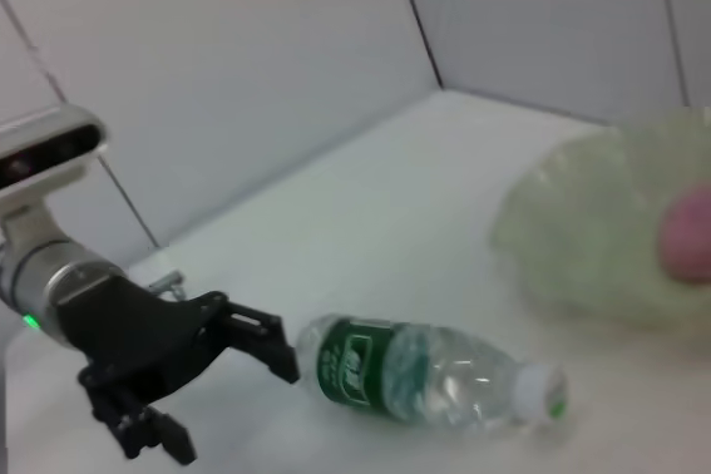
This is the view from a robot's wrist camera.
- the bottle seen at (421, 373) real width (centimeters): 5.9
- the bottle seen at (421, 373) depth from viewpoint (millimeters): 443
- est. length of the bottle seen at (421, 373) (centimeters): 16.0
